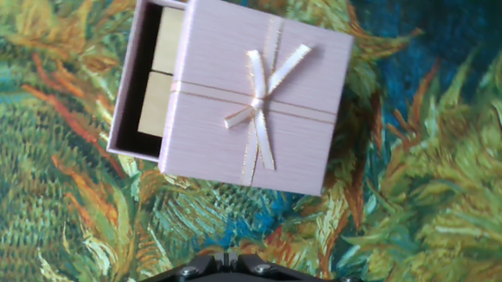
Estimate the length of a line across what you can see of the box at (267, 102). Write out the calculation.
Actual span ~ 14.9 cm
Edge pixels: (173, 82), (335, 117)
Apparent span = sqrt((335 - 173)**2 + (117 - 82)**2) = 166 px
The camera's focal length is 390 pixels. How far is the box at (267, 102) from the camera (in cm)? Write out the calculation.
Depth = focal length * actual span / apparent span = 390 * 14.9 / 166 = 35.0 cm
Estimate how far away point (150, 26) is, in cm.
36.8
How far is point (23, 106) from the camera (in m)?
0.433
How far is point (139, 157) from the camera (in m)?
0.356
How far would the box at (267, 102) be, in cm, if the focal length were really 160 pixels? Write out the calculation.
Depth = focal length * actual span / apparent span = 160 * 14.9 / 166 = 14.4 cm
